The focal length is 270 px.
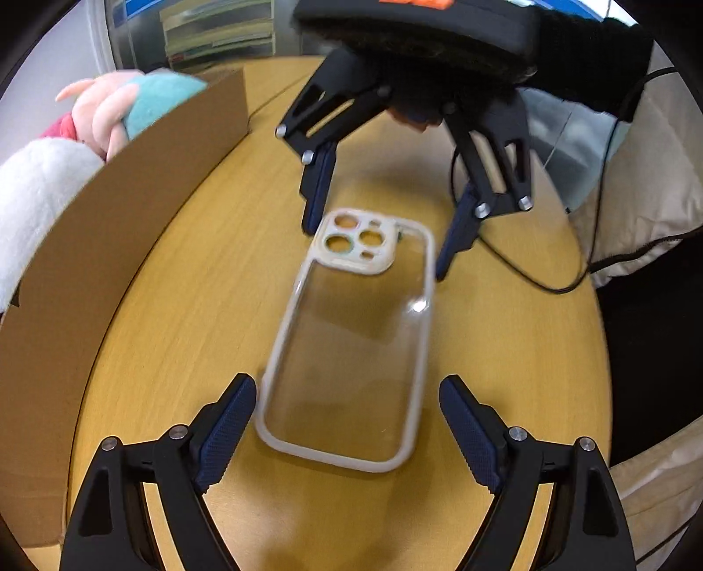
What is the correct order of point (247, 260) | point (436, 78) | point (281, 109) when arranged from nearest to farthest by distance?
point (436, 78) → point (247, 260) → point (281, 109)

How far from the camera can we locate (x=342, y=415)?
0.454 feet

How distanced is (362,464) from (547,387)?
14.1 cm

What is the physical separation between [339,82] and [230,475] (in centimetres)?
24.4

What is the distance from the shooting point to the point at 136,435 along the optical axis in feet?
0.385

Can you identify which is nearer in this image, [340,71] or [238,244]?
[340,71]

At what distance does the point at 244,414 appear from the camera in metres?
0.103

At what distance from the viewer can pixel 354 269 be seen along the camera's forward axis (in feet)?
0.567

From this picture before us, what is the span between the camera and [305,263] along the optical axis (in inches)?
6.82

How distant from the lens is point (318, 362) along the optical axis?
151mm

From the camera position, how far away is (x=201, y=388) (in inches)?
5.44

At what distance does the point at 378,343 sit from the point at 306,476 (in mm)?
87

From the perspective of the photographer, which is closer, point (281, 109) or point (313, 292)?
point (313, 292)

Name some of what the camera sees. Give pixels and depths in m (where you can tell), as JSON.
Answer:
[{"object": "cardboard box", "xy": [88, 246]}, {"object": "black cable", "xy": [560, 290]}, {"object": "round wooden desk", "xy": [184, 308], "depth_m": 0.161}]

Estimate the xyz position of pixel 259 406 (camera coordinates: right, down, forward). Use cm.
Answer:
(-4.7, 5.6, 13.2)

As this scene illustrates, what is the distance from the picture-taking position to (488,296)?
0.179m

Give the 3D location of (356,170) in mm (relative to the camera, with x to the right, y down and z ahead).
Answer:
(8, -124, 234)

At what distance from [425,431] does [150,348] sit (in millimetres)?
182
